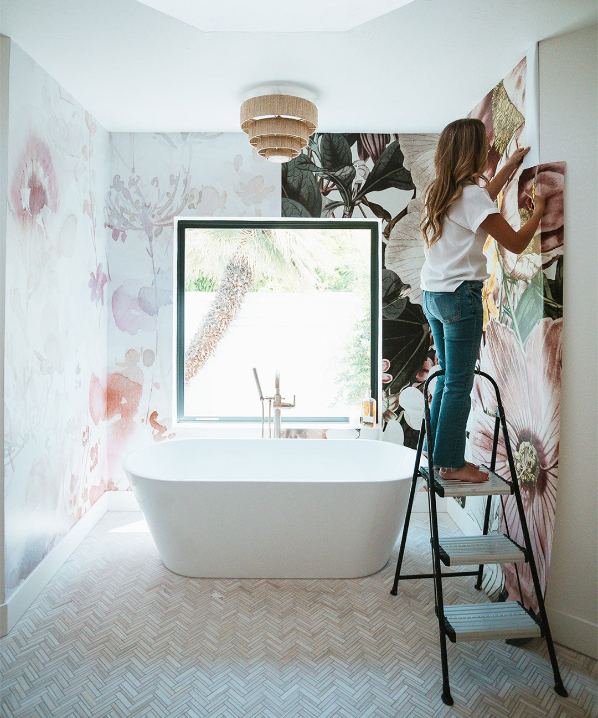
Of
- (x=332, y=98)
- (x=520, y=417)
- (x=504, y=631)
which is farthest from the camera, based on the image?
(x=332, y=98)

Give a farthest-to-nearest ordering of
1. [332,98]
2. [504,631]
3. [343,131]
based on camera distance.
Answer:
[343,131], [332,98], [504,631]

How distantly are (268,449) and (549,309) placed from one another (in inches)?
71.6

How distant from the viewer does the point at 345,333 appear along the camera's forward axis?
3641 millimetres

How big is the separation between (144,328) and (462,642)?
255 cm

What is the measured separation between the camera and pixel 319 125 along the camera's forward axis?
3250 millimetres

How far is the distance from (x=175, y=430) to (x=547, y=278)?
2.43 m

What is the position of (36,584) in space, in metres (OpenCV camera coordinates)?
(-1.22, 1.05, 2.42)

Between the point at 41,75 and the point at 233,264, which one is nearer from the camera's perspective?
the point at 41,75

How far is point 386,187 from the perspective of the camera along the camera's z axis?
3.41 m

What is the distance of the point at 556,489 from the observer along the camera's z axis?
2.07 meters

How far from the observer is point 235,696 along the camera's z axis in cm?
178

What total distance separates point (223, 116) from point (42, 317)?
1581 millimetres

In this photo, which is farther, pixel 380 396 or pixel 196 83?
pixel 380 396

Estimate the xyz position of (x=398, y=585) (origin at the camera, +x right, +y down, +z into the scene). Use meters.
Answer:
(0.48, 1.09, 2.52)

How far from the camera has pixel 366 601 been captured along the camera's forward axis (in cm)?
237

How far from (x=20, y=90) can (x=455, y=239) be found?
78.7 inches

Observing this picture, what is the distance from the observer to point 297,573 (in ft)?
8.38

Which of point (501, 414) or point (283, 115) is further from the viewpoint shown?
point (283, 115)

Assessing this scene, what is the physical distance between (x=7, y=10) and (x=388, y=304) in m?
2.46

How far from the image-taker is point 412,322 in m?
3.47

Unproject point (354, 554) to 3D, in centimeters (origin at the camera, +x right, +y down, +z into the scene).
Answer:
(27, 94, 252)

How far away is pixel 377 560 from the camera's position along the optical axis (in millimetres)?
2594
